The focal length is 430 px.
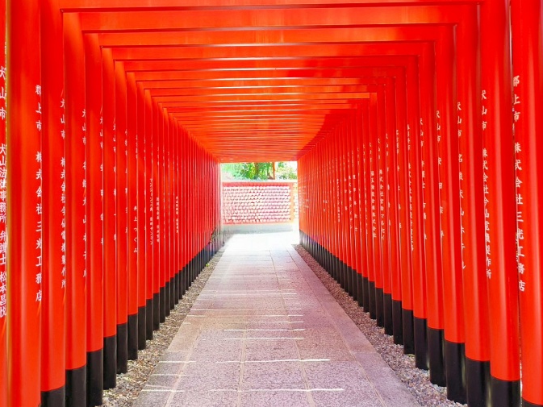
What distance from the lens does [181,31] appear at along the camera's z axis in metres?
3.38

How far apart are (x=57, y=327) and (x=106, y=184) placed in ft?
4.58

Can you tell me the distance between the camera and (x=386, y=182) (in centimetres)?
519

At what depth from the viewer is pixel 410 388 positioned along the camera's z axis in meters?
3.67

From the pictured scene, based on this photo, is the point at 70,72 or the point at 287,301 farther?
the point at 287,301

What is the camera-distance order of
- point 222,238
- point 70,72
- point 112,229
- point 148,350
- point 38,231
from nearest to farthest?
point 38,231 → point 70,72 → point 112,229 → point 148,350 → point 222,238

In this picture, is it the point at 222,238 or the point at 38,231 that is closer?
the point at 38,231

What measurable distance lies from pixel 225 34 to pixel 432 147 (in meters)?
2.02

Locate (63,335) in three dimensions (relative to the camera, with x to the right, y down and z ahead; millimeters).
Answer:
(-1325, 842, 2701)

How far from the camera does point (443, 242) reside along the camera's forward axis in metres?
3.49

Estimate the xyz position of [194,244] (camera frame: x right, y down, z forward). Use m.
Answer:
(-1.60, 0.85, 8.88)

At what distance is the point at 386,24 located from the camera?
3.29 metres

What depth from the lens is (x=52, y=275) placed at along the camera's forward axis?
8.72 ft

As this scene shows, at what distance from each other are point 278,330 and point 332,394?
70.6 inches

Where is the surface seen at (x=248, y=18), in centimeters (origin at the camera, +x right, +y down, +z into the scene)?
(-18, -140, 328)

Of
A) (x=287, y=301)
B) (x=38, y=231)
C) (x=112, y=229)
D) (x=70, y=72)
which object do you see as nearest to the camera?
(x=38, y=231)

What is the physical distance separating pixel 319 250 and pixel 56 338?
28.4ft

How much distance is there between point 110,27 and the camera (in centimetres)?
312

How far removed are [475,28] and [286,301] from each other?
186 inches

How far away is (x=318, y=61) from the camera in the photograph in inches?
172

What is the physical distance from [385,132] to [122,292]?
11.3 ft

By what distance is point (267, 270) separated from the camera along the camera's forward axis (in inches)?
377

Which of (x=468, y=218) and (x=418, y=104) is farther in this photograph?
(x=418, y=104)
